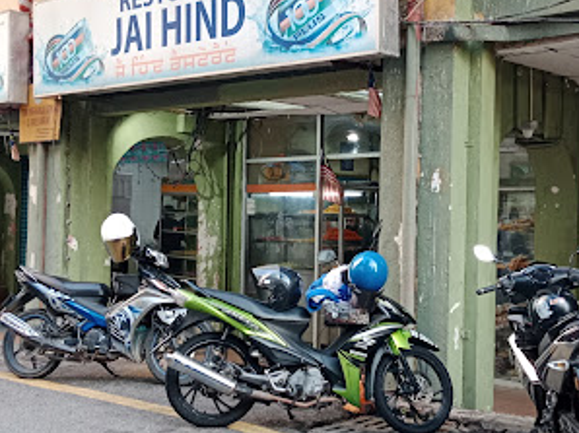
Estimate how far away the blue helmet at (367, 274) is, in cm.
671.1
